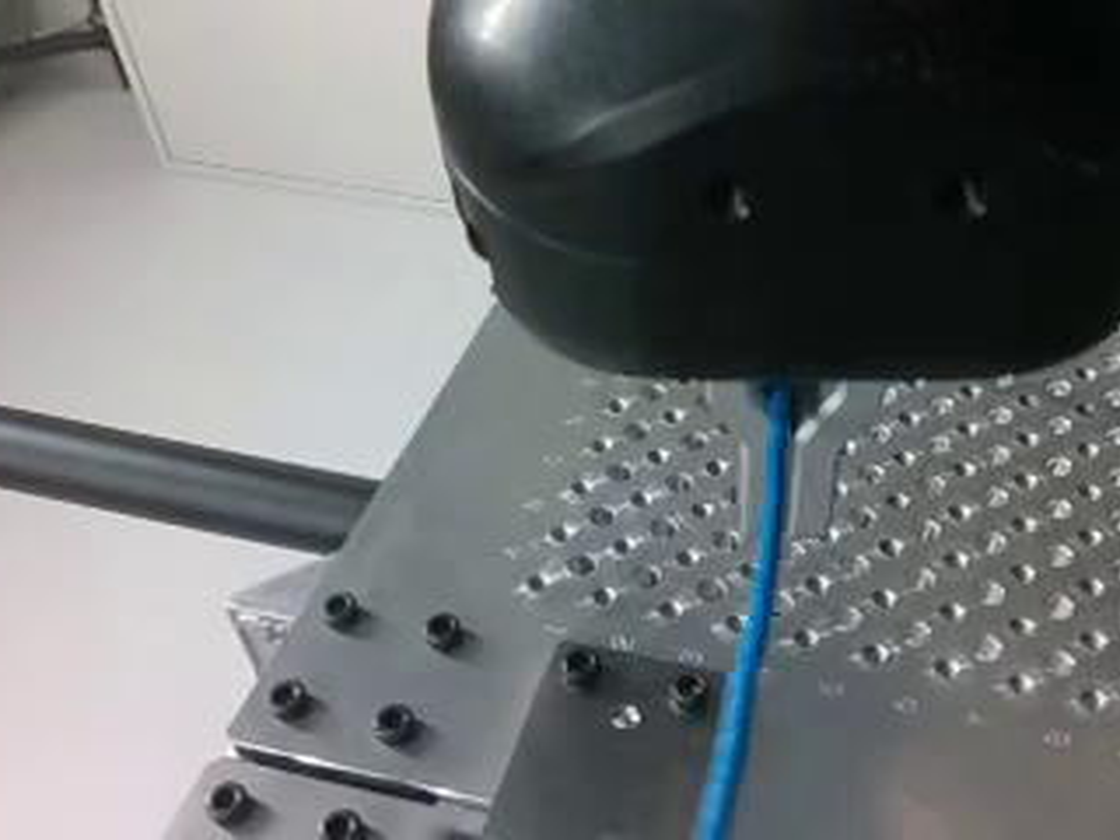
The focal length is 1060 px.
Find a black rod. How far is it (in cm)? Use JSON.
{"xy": [274, 502], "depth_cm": 37.5}
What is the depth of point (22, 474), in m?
0.387
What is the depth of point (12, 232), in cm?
156.3
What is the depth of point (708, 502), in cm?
34.1
